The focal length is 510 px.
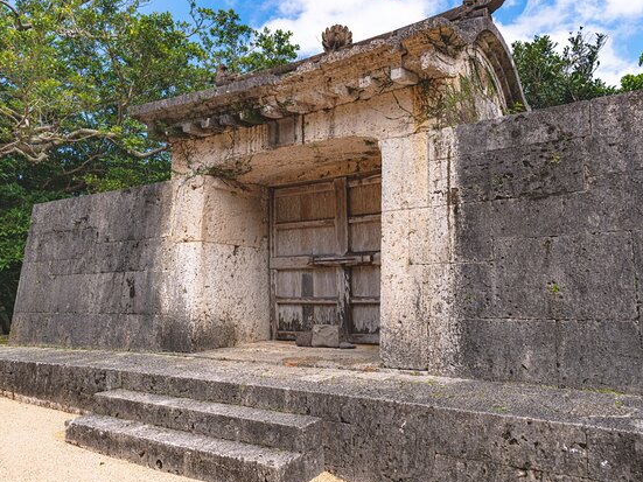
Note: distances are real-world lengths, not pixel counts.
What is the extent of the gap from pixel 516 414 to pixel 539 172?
1730 millimetres

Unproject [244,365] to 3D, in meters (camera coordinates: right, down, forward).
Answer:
(-0.67, 1.09, 4.46)

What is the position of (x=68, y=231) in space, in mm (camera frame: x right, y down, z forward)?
(-3427, -127, 6858)

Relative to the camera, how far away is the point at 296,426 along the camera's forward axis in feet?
10.2

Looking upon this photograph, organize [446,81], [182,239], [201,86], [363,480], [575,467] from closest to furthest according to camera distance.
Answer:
[575,467]
[363,480]
[446,81]
[182,239]
[201,86]

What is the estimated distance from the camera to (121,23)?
10840 mm

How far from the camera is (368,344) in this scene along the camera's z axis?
5817mm

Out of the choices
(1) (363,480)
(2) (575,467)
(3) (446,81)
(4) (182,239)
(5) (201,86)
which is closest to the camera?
(2) (575,467)

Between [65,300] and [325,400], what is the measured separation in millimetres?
4788

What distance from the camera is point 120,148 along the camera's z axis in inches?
511

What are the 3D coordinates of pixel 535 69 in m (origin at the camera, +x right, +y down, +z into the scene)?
(5.11, -4.11, 12.25)

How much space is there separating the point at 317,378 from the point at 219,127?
115 inches

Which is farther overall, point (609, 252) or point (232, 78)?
point (232, 78)

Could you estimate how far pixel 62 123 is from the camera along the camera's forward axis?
34.0 ft

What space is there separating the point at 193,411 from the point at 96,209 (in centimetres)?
395

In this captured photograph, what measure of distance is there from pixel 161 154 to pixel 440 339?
11.7 metres

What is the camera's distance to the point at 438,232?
3.97 metres

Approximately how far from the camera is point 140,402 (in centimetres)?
396

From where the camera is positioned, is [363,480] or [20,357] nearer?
[363,480]

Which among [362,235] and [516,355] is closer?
[516,355]

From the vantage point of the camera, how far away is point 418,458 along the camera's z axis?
2.88 m

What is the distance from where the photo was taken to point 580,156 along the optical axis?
11.2ft

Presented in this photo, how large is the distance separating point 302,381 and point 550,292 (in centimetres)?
180
